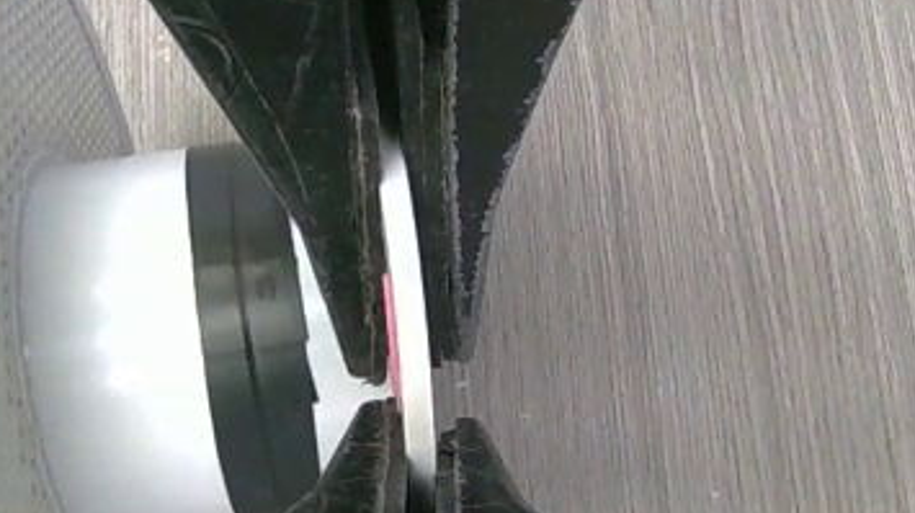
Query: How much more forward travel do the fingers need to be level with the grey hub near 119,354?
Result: approx. 23 mm
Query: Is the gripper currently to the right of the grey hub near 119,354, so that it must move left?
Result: yes
